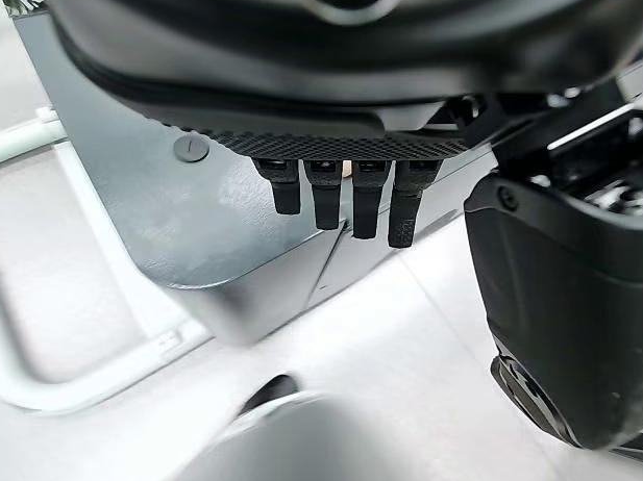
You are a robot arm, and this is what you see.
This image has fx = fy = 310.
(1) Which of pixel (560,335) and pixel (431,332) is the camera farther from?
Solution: Pixel (431,332)
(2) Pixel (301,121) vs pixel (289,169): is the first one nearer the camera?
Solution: Yes
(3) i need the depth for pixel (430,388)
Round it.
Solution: 57 cm
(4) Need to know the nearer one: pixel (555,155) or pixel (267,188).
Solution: Pixel (555,155)
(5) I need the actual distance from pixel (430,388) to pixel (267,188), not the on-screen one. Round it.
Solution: 52 cm
